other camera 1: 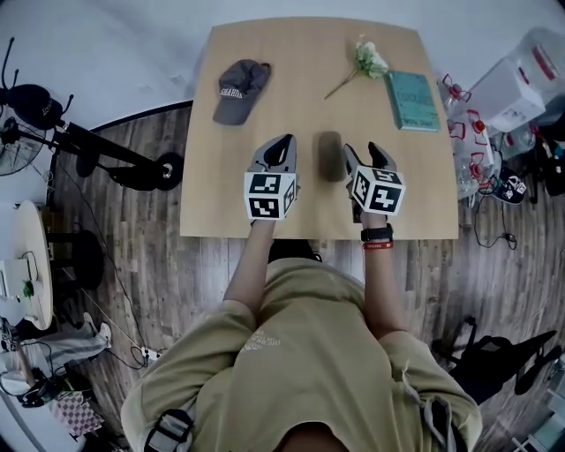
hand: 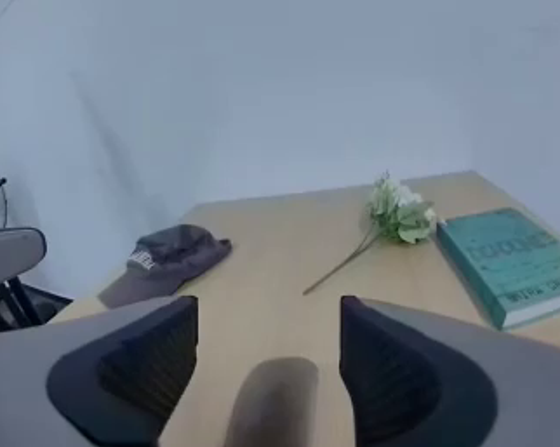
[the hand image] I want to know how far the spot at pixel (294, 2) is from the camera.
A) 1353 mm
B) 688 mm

B

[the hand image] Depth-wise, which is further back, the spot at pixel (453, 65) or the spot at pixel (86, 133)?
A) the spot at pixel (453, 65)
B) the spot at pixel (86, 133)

B

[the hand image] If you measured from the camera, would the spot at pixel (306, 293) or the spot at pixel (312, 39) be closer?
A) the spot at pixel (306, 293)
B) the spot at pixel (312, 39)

A

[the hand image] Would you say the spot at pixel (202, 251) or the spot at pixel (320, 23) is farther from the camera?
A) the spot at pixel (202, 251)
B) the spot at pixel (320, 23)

B

